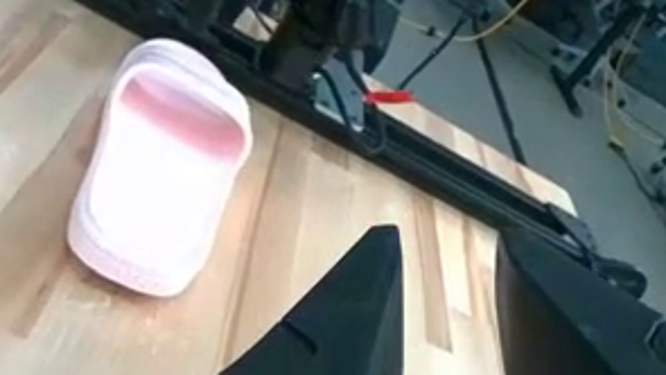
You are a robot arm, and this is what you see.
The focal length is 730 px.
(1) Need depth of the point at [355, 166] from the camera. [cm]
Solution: Around 67.2 cm.
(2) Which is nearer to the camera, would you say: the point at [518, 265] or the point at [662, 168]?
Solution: That would be the point at [518, 265].
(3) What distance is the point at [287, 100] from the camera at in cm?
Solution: Roughly 66.2 cm from the viewpoint.
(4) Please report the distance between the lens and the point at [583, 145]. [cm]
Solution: Maybe 421.1 cm.
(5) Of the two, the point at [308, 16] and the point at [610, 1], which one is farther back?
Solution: The point at [610, 1], I'd say.
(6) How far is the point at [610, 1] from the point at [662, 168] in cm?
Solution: 111.8 cm or so.
